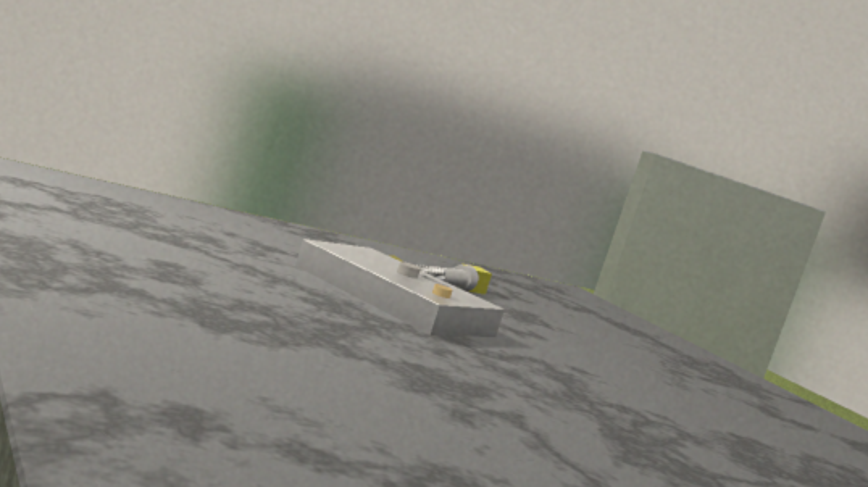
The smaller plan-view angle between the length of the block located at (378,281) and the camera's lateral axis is 41°.
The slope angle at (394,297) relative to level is 90°.
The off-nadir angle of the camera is 83°.
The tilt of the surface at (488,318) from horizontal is 90°.
